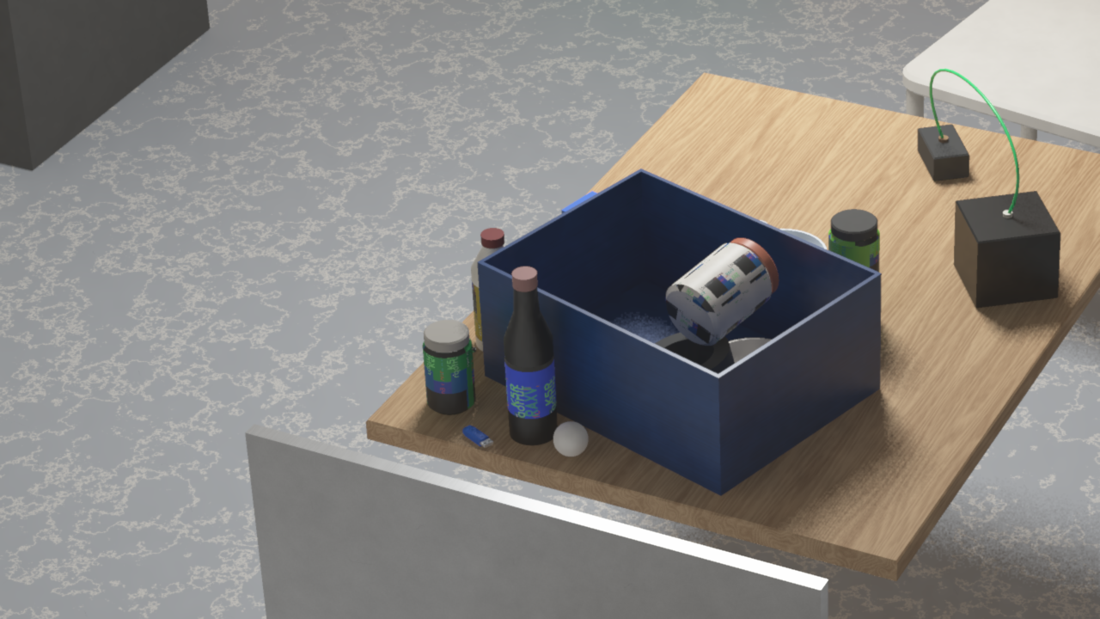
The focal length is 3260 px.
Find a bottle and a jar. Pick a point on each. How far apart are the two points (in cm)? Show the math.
Bottle: at (529, 365), depth ≈ 394.4 cm
Jar: at (722, 291), depth ≈ 397.2 cm
Gap across the image ≈ 25.1 cm
Depth gap = 397.2 − 394.4 = 2.8 cm
Straight-line distance = √(gap across the image² + depth gap²) = √(25.1² + 2.8²) = 25.3 cm
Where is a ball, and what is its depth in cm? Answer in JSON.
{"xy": [571, 438], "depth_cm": 395.7}
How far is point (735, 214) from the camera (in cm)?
412.6
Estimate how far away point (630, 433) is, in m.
3.977
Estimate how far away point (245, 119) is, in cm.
605.7
